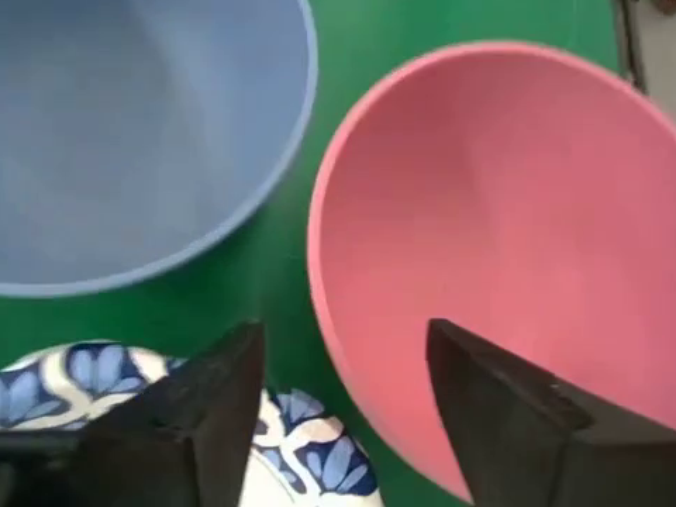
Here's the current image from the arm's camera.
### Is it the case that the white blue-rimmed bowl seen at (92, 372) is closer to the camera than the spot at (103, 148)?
Yes.

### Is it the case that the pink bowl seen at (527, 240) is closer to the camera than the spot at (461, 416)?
No.

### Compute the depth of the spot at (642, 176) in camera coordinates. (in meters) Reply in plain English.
In camera coordinates, the spot at (642, 176) has a depth of 0.184 meters.

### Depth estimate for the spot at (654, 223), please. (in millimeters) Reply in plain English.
The camera is separated from the spot at (654, 223) by 186 millimeters.

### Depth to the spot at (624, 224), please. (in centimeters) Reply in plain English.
The spot at (624, 224) has a depth from the camera of 19.4 centimeters.

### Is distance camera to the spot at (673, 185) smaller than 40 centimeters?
Yes.

